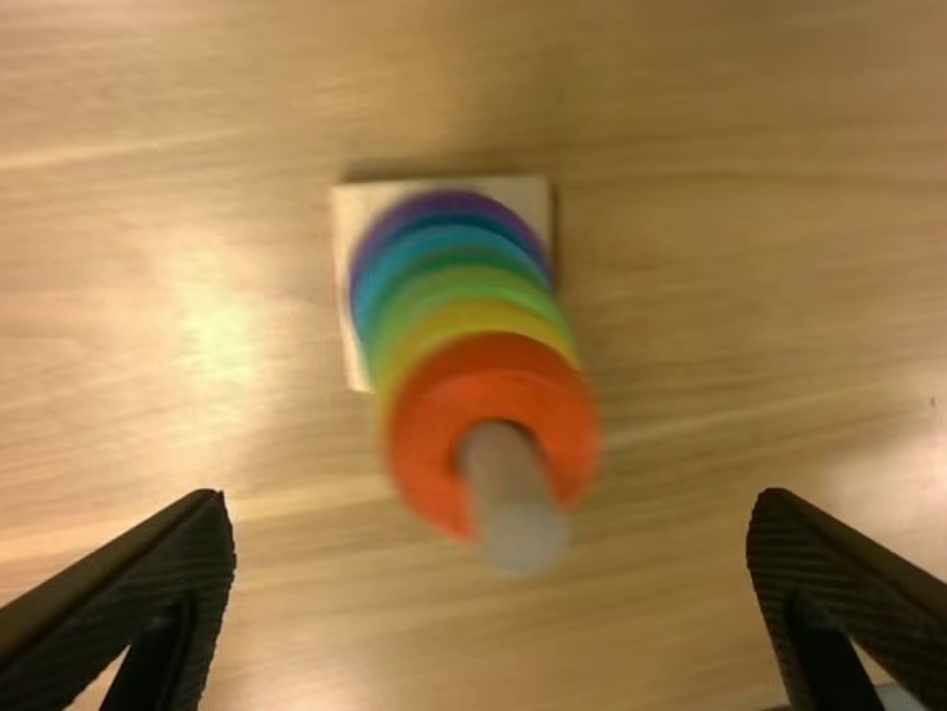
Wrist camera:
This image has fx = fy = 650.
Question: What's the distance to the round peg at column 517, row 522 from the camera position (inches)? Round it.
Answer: About 4 inches.

